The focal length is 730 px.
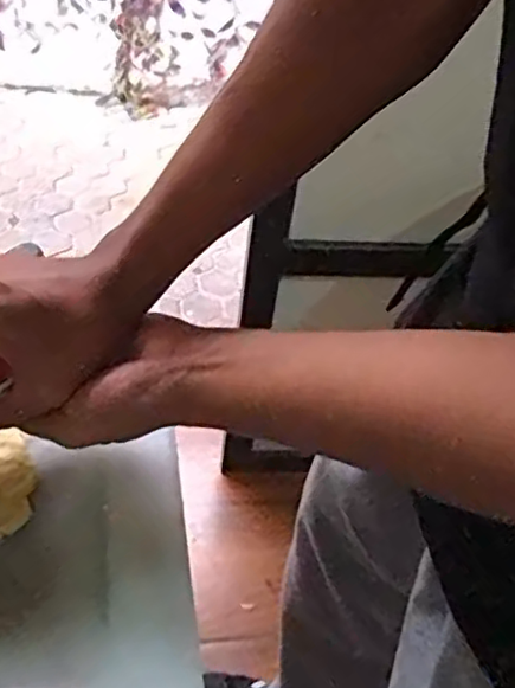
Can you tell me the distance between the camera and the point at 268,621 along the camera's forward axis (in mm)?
1221

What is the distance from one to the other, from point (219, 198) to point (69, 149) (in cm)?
212.3

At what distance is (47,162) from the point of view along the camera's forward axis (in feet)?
7.513

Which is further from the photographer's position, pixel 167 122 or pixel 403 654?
pixel 167 122

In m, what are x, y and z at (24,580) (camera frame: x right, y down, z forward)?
(-0.133, 0.135, 0.407)

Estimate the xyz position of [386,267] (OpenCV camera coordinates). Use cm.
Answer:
(19.1, -11.4, 109.4)

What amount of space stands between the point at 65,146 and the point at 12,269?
212.4 cm

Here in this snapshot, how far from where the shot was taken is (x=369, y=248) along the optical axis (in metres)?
1.076

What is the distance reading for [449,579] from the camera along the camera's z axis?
1.456ft

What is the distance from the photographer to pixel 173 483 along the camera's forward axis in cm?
46.1

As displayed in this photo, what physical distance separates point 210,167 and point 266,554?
104.1 cm

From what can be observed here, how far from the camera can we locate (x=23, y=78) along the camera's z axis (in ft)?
8.630

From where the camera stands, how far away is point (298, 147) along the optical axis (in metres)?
0.390

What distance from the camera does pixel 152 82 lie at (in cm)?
261.1

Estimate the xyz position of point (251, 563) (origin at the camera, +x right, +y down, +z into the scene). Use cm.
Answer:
(-1.1, 39.1, 129.9)

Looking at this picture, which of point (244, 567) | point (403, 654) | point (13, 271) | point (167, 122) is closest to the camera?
point (13, 271)

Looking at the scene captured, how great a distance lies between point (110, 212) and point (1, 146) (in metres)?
0.515

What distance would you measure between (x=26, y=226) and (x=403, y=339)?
1.915m

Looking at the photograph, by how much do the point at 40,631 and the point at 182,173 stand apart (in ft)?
0.854

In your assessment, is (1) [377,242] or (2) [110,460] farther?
(1) [377,242]

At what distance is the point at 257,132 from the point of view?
0.385 m

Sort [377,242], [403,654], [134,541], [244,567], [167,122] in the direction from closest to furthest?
[134,541] → [403,654] → [377,242] → [244,567] → [167,122]

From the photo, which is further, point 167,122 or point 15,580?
point 167,122
